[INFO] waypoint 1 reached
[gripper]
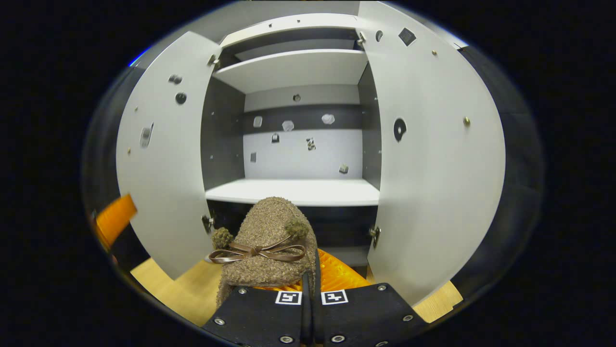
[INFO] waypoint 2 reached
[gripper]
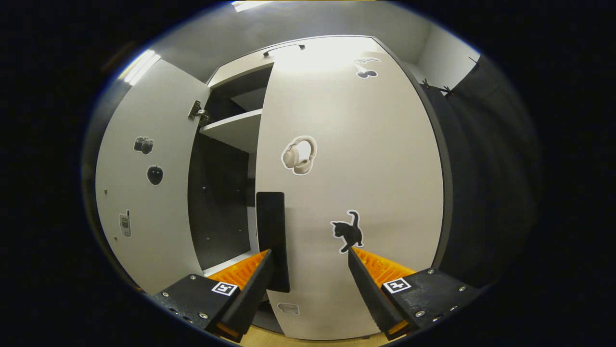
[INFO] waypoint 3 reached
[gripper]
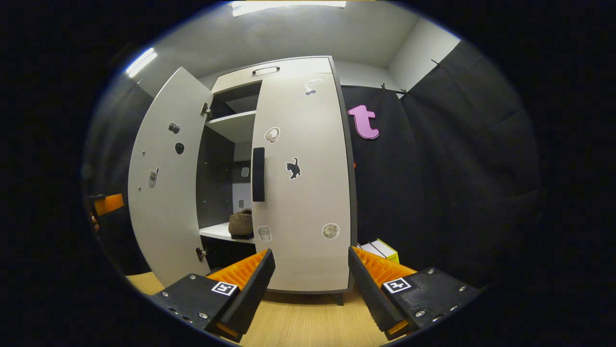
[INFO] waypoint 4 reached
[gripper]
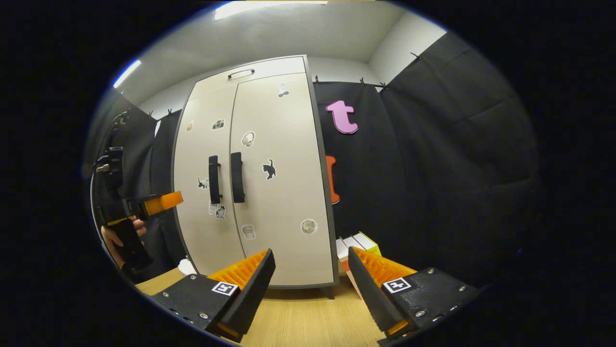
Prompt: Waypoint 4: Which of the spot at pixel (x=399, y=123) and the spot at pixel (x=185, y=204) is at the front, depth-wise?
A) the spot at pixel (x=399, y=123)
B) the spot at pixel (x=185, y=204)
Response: B

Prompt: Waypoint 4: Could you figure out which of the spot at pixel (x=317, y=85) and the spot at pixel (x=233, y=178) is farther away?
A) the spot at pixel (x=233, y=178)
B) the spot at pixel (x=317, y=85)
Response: B

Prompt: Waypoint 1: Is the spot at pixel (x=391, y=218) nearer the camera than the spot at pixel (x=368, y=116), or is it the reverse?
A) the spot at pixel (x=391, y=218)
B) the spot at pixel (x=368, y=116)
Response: A

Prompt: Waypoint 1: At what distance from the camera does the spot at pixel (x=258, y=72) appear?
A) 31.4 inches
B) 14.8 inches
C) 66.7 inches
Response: B

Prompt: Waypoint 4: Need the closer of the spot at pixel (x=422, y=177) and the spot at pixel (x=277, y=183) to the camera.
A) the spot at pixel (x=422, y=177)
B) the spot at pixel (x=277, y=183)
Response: B

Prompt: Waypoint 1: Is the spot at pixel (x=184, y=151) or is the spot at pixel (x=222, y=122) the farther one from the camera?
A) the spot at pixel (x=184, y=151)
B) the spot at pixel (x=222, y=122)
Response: B

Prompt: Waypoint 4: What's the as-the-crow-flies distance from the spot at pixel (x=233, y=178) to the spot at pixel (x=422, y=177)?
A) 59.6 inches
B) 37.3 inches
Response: B

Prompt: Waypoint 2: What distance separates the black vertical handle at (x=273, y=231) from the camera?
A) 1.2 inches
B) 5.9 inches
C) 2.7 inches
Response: B

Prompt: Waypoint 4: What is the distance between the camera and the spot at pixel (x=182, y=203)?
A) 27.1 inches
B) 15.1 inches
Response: B

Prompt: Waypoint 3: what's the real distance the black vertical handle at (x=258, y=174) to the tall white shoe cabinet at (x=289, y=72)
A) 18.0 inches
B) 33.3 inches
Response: A

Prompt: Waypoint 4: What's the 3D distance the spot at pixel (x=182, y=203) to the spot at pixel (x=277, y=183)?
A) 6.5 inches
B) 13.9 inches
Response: B

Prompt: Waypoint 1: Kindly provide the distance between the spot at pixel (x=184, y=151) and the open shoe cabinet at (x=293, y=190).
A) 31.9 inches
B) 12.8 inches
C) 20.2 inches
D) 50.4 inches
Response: B

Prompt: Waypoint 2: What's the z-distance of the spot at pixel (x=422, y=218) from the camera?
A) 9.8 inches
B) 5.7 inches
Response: B

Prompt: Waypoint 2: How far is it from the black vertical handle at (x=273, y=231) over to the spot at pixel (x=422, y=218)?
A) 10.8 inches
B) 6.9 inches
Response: B

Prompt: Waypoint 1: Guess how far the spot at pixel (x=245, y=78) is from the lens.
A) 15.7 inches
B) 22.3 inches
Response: A

